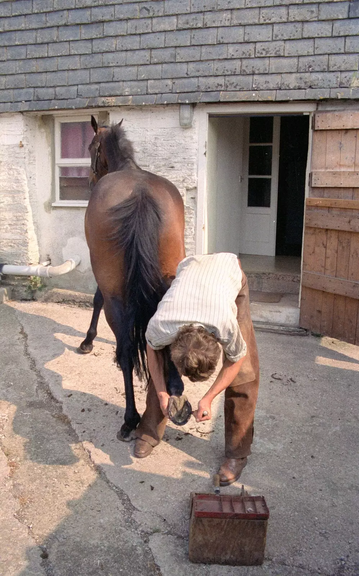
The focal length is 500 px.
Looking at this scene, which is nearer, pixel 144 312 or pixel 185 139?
pixel 144 312

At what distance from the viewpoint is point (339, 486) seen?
279 centimetres

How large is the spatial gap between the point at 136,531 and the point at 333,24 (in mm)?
4783

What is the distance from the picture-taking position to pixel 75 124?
6.49 metres

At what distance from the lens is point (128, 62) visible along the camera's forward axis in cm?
567

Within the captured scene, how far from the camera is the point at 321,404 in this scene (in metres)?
3.79

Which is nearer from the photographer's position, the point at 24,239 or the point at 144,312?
the point at 144,312

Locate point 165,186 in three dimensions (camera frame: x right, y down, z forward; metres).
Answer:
(-0.10, -0.70, 3.44)

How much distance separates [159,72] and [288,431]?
4109 millimetres

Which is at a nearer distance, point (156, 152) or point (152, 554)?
point (152, 554)

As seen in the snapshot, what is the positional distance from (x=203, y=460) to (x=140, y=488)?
1.53 feet

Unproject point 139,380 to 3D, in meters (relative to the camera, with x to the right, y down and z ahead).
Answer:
(-0.26, 0.60, 3.22)

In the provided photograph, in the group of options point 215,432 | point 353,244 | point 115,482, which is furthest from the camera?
point 353,244

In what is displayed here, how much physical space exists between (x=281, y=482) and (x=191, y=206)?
11.9 feet

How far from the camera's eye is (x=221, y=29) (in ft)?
17.2

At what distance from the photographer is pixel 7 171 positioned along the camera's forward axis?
648 centimetres

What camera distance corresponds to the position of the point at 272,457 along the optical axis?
3.08 meters

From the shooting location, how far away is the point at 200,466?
298cm

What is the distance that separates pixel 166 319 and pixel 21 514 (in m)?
1.27

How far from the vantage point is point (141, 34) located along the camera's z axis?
5582 mm

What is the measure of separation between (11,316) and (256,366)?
12.9 feet

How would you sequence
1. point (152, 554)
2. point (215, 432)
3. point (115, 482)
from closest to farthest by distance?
1. point (152, 554)
2. point (115, 482)
3. point (215, 432)

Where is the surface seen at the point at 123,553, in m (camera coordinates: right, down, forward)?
(-0.26, 1.20, 2.26)
